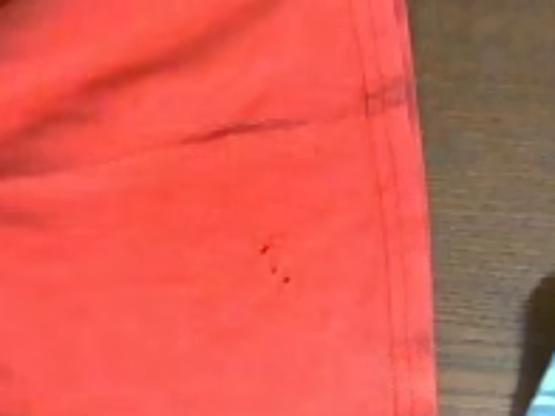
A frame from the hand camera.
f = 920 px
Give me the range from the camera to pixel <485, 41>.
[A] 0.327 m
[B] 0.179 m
[A]

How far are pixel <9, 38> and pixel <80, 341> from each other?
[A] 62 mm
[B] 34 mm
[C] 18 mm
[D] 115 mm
[D]

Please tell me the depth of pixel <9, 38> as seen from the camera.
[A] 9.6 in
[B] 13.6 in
[B]

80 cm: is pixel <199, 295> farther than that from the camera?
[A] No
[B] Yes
[A]

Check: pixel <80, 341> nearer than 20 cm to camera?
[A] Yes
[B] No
[B]

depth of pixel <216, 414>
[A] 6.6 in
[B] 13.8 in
[B]

